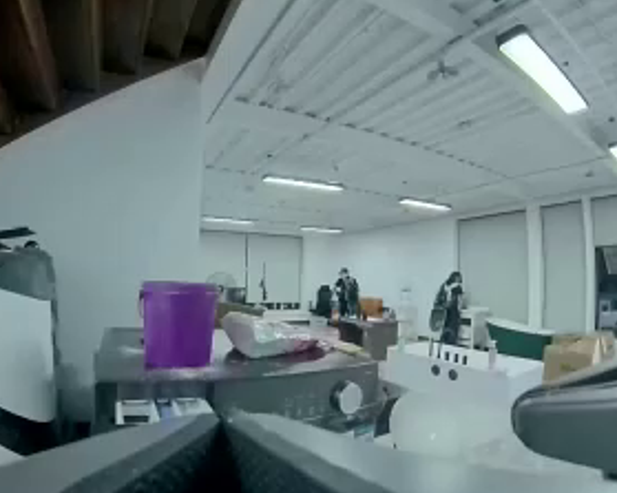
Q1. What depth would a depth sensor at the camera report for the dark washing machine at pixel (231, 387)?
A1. 55.6cm

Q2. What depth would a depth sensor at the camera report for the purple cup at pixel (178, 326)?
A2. 58.6cm

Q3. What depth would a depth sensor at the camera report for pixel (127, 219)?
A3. 177.1cm

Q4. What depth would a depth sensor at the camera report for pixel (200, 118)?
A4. 206.9cm

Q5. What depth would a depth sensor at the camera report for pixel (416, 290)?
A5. 626.7cm

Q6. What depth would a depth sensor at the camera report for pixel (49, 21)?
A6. 98.0cm

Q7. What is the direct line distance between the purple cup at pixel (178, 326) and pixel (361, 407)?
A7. 43.1cm

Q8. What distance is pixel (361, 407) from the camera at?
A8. 70.2cm

